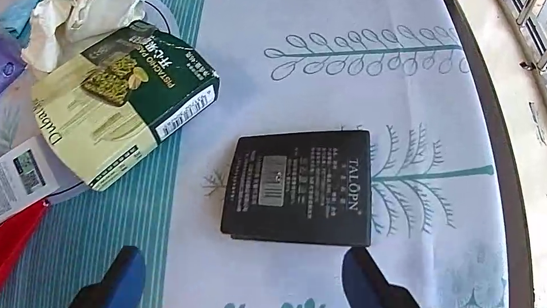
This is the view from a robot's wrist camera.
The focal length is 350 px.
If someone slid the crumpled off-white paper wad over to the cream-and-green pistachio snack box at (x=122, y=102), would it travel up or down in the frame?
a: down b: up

a

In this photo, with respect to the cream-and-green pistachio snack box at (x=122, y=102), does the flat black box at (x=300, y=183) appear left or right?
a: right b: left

a

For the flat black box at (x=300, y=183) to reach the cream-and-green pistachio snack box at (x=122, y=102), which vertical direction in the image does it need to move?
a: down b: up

b

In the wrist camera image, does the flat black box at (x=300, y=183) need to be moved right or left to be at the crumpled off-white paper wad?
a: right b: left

b

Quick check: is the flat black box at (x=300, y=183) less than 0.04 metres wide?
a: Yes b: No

b

